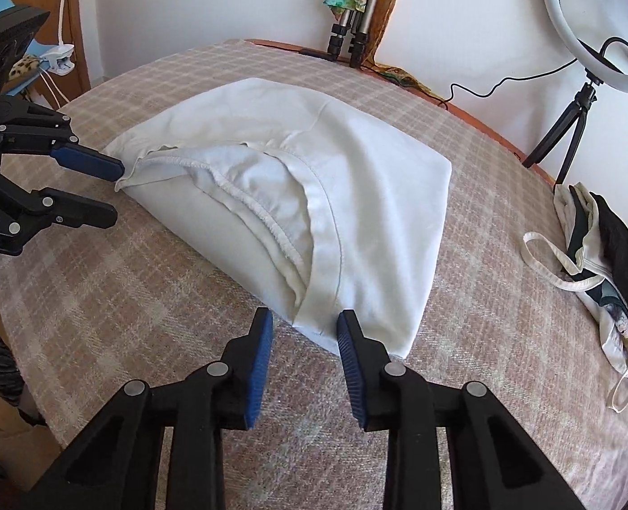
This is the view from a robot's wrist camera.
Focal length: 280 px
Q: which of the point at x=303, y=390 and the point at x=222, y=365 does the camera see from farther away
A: The point at x=303, y=390
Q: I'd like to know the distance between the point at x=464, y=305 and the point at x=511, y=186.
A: 216 mm
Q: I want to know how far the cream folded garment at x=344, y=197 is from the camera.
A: 157 mm
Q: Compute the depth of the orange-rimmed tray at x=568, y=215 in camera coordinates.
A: No orange-rimmed tray in view, so I can't say.
